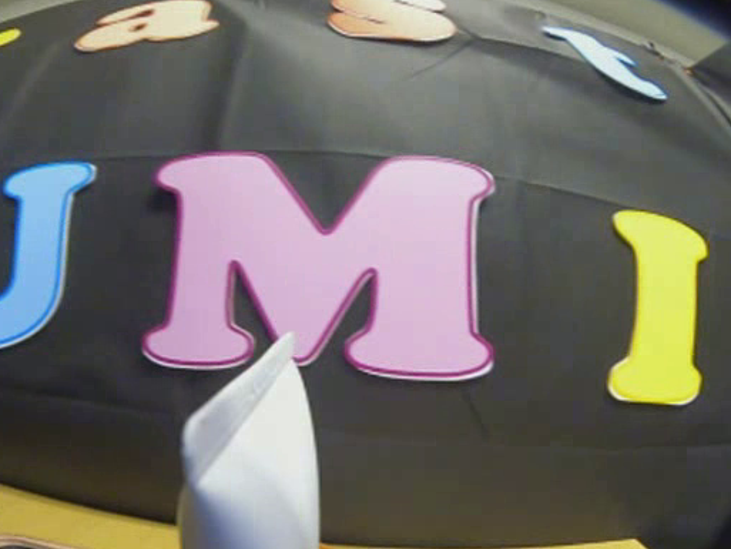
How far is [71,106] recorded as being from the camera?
42.7cm

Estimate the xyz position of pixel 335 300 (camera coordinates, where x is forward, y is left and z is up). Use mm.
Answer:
(438, 31, -30)

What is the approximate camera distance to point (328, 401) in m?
0.44

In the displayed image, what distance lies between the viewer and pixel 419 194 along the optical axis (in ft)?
1.49

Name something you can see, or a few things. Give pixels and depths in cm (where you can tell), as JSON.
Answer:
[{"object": "suitcase", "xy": [12, 545], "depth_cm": 24.6}, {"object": "white tube", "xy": [251, 524]}]

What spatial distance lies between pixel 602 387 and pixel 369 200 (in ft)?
1.23

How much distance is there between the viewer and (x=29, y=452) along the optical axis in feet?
1.33

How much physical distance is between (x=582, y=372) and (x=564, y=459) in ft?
0.42

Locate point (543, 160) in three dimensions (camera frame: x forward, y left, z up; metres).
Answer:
(0.483, -0.235, 0.185)

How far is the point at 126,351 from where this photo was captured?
1.363ft

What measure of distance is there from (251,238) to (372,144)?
0.18m

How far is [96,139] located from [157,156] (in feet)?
0.31

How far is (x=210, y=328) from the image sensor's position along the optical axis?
1.391ft

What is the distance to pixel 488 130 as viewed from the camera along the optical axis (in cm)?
47.9

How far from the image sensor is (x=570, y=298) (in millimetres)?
468
